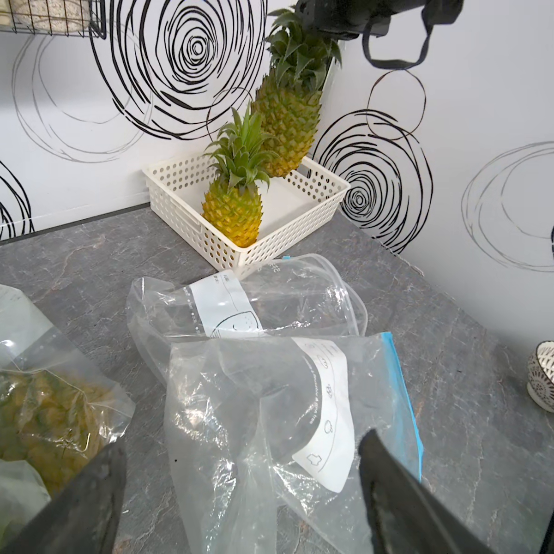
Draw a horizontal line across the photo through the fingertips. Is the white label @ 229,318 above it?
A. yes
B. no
A
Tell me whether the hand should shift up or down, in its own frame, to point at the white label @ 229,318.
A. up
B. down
B
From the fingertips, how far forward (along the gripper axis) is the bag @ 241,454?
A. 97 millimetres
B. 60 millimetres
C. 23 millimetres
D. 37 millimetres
A
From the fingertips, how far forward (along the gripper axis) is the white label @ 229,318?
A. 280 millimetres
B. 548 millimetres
A
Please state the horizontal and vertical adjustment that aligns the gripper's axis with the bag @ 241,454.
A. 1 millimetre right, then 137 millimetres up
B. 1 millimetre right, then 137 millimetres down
B
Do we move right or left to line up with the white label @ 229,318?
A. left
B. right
A
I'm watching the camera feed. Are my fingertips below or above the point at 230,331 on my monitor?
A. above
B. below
B
